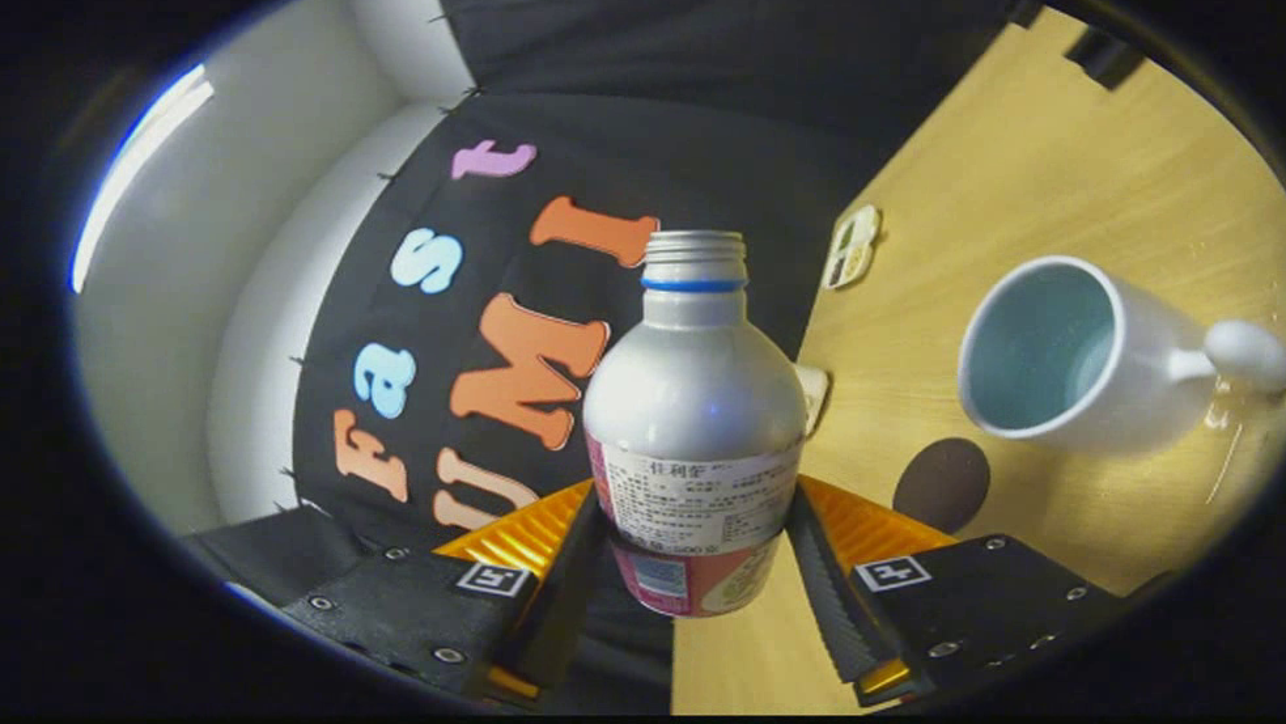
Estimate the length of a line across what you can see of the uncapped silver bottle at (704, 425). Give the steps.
Real span ≈ 6.0 cm
Edges: (586, 393), (801, 451)
Apparent span = √((801 − 586)² + (451 − 393)²) = 223 px
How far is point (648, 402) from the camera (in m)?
0.100
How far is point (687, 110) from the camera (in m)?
0.895
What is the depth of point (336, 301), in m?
0.938
